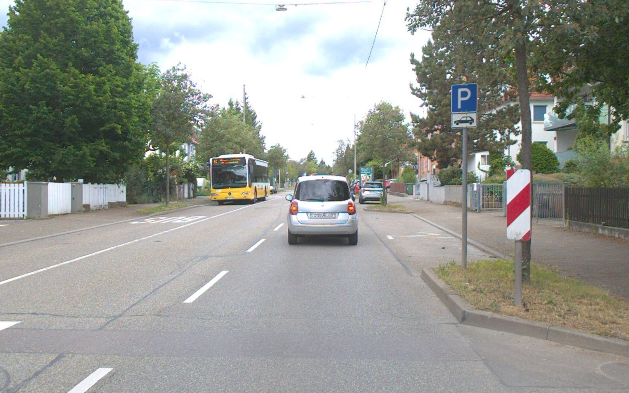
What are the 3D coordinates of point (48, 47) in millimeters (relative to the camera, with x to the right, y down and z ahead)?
(-11089, -5932, 27521)

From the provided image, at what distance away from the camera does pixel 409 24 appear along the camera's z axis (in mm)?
9794

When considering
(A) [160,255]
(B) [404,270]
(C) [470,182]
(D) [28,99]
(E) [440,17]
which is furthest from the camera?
(C) [470,182]

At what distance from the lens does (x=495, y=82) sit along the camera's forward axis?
38749 millimetres

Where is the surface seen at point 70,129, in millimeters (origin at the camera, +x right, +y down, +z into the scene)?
(-10652, -2788, 28918)

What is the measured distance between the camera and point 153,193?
48.7 metres

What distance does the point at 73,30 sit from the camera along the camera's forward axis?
28741mm

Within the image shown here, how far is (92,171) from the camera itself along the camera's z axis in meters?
31.3

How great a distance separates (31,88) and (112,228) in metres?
9.03

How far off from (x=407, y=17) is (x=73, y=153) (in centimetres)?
2192

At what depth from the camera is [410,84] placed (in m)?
43.3

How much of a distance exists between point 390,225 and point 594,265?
1075 centimetres

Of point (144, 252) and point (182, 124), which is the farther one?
point (182, 124)

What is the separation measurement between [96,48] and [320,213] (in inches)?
703

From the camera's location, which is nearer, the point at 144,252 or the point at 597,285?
the point at 597,285

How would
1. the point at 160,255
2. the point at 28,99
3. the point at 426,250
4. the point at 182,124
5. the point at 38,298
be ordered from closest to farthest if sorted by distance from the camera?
1. the point at 38,298
2. the point at 160,255
3. the point at 426,250
4. the point at 28,99
5. the point at 182,124

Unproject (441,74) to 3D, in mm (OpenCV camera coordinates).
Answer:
(7519, -6860, 39546)

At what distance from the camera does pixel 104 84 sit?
28071 mm

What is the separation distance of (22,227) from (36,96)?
8.91 meters

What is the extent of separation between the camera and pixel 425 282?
32.1ft

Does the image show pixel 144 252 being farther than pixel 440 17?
Yes

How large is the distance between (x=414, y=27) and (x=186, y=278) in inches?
198

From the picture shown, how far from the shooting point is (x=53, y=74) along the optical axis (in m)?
27.1
